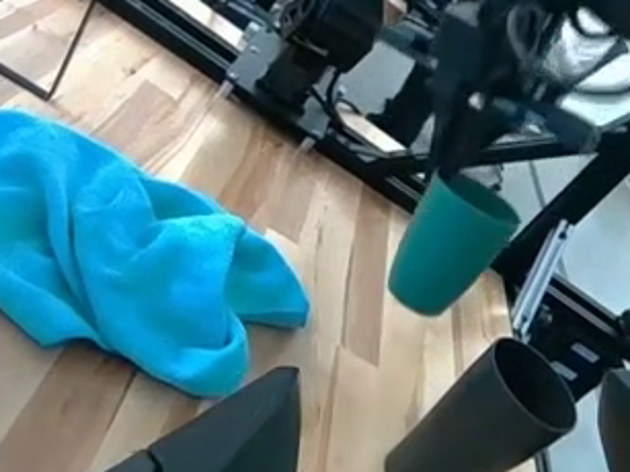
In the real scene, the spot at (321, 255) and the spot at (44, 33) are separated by 12.6 inches, point to point.
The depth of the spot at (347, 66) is 29.8 inches.
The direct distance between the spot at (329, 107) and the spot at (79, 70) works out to 10.8 inches.
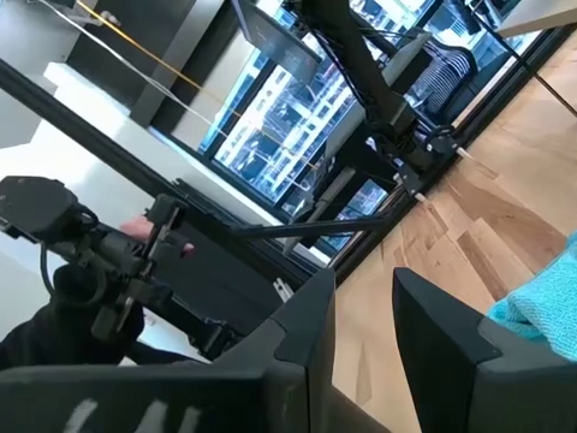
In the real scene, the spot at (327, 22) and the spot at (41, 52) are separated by 149.2 inches, point to point.
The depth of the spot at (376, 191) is 48.4 inches.
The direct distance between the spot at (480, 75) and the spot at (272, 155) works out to 74.0 inches.
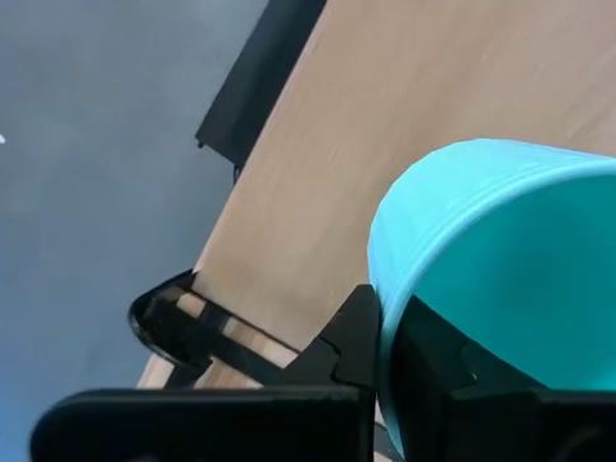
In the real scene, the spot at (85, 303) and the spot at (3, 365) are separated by 16.1 inches, point to point.
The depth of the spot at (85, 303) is 55.4 inches.
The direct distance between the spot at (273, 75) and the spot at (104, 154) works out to 33.0 inches.
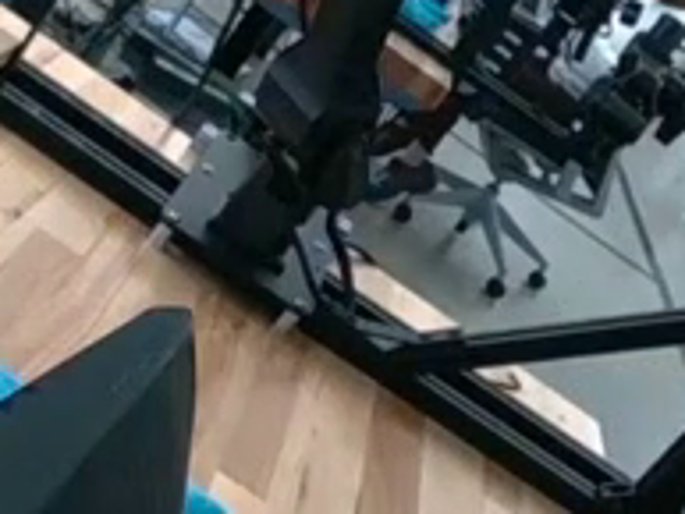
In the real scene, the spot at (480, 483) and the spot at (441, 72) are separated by 44.4 inches, point to point.
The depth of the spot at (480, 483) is 32.3 inches.
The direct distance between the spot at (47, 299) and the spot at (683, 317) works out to 17.0 inches.
